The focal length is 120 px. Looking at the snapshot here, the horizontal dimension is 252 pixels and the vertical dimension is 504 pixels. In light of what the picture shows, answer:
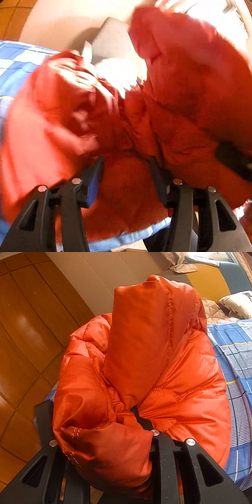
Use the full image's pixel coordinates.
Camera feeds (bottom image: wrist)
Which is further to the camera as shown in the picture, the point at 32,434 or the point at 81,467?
the point at 32,434

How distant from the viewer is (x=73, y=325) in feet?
4.262

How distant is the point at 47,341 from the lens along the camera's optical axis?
3.281 ft

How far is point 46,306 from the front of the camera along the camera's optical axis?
946 mm

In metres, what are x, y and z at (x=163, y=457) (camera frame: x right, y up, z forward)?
(0.023, -0.048, 0.059)

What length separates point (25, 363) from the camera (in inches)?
31.61

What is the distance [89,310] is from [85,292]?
0.295 meters

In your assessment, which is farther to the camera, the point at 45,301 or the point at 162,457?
the point at 45,301

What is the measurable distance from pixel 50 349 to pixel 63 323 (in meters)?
0.375

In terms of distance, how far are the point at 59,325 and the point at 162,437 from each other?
4.727 ft

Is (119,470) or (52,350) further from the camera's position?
(52,350)

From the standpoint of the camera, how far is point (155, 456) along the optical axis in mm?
66

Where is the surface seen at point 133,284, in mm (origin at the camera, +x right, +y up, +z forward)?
(96, 1143, 1145)

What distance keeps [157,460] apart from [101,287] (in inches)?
69.87

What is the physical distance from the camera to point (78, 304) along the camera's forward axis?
1.374 meters

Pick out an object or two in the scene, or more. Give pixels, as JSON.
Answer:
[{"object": "white pillow", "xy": [245, 304]}, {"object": "blue plaid sheet", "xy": [247, 371]}]

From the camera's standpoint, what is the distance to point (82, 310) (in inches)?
56.00

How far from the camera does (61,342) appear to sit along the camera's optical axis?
1138mm
